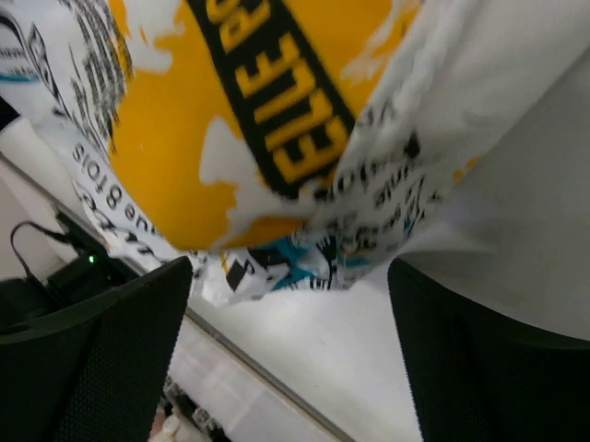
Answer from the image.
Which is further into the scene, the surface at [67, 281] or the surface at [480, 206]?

the surface at [67, 281]

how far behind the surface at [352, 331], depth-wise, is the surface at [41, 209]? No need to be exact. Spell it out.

three hundred forty-seven millimetres

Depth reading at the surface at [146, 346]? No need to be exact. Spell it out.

one hundred seven millimetres

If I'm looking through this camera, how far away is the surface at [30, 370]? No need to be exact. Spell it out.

sixty-two millimetres

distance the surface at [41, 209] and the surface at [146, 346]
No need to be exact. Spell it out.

five hundred sixty-four millimetres

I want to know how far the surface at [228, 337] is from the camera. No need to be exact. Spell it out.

three hundred fifty-six millimetres

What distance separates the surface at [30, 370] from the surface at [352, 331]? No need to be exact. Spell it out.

one hundred fifty-nine millimetres

